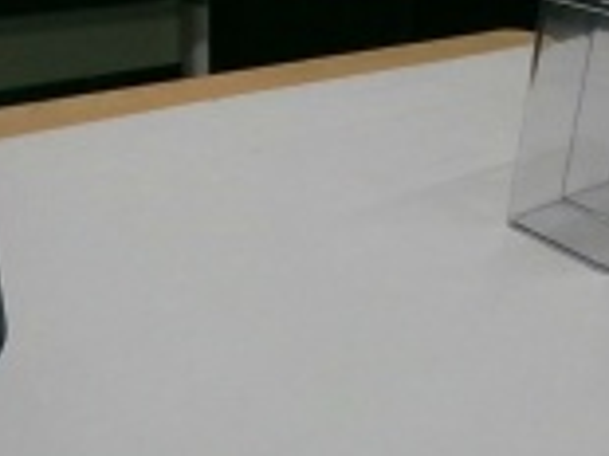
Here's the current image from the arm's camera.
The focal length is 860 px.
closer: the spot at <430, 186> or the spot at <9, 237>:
the spot at <9, 237>
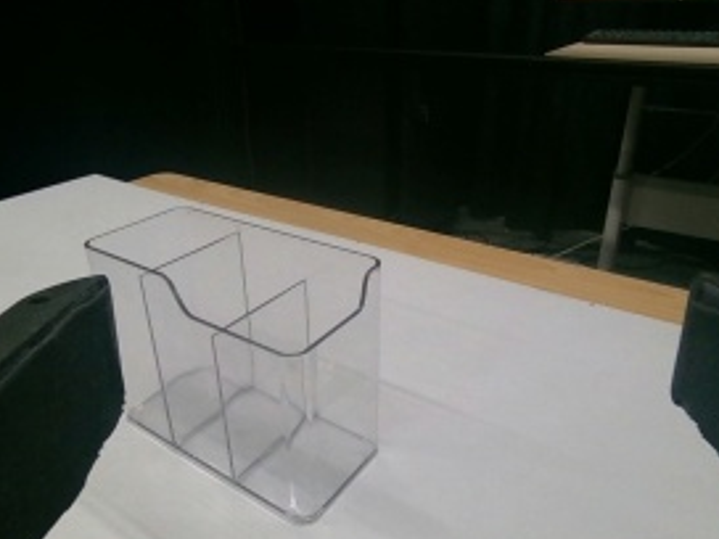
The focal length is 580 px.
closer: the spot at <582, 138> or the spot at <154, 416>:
the spot at <154, 416>
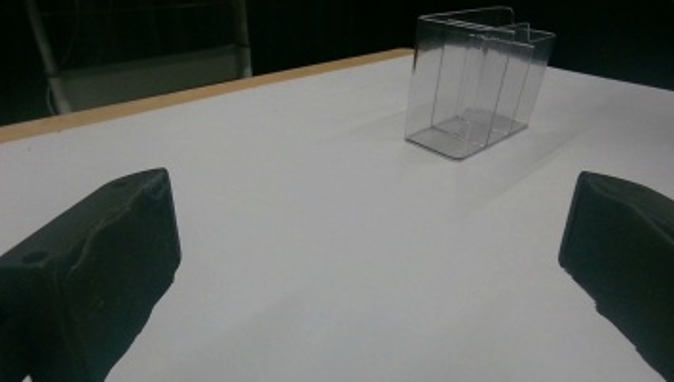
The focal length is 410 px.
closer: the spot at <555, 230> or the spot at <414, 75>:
the spot at <555, 230>
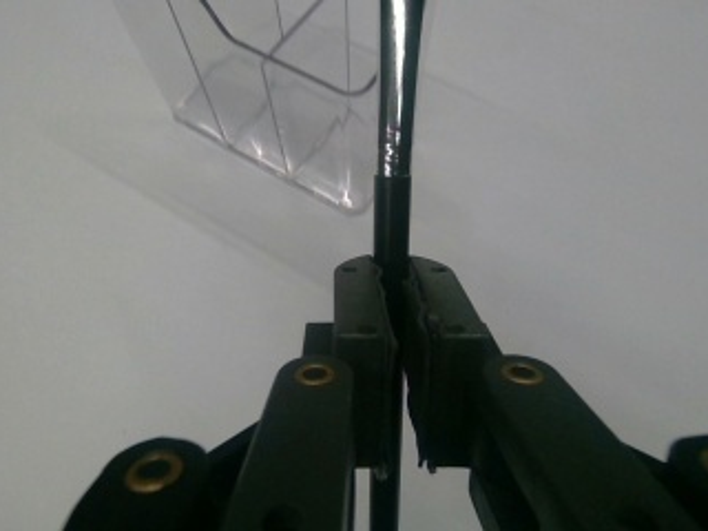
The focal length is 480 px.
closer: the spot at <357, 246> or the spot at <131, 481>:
the spot at <131, 481>
